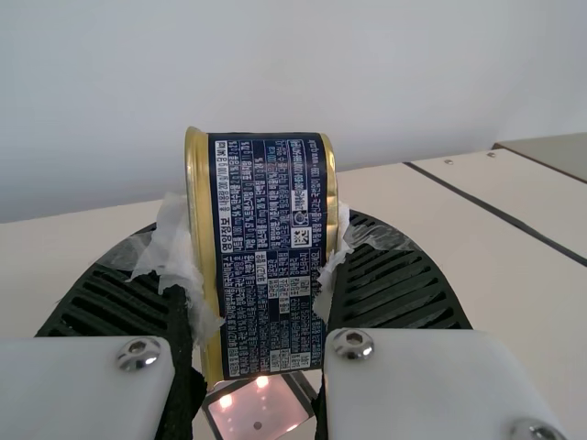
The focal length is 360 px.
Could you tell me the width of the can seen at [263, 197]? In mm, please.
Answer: 42 mm
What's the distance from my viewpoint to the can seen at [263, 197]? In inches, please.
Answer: 4.1 in
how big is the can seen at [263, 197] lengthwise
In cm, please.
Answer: 7.7 cm
